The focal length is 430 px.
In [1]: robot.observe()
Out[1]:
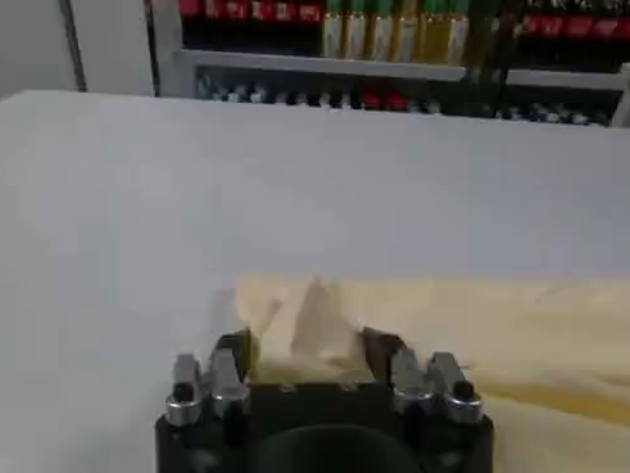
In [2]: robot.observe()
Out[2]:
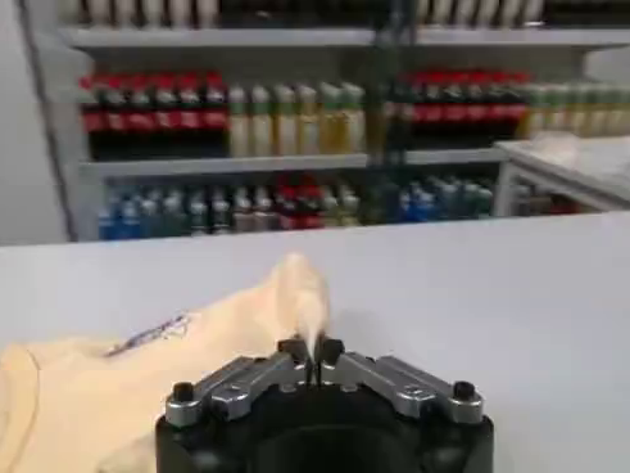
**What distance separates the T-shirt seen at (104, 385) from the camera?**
28.3 centimetres

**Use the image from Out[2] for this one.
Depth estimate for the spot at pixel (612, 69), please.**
170.3 centimetres

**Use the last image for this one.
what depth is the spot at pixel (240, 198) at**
141.1 centimetres

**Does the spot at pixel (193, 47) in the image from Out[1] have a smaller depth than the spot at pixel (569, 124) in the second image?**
yes

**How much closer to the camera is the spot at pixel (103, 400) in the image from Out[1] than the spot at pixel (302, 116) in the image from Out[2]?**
112.4 centimetres

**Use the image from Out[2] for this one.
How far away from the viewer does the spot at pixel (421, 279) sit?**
48.4 centimetres

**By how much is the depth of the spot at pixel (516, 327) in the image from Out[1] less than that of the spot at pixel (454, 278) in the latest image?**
23.9 centimetres

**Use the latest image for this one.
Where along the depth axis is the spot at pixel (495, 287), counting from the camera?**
47.6 centimetres

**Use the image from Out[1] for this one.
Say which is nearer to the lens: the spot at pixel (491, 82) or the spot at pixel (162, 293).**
the spot at pixel (162, 293)

